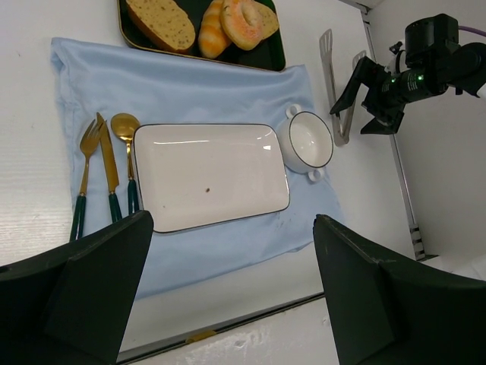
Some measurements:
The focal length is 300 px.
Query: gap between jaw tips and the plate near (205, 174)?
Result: 31.9 cm
